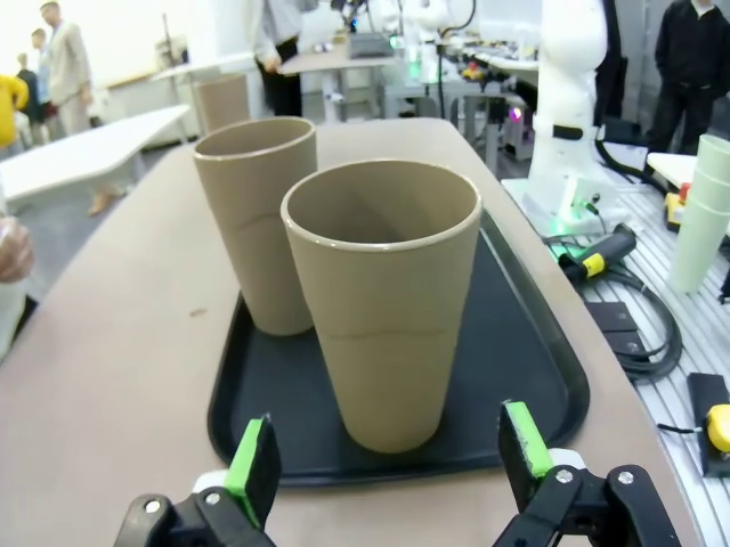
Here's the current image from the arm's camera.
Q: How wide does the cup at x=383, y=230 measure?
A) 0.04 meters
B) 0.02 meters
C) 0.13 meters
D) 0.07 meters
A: D)
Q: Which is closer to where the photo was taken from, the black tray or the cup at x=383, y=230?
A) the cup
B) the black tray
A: A)
